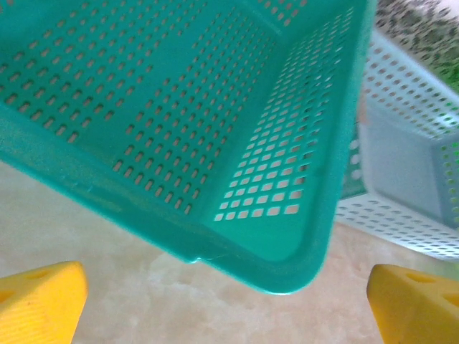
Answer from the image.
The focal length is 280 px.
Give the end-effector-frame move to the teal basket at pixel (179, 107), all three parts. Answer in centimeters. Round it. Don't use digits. Four centimetres to the left / two centimetres up / eighteen centimetres forward
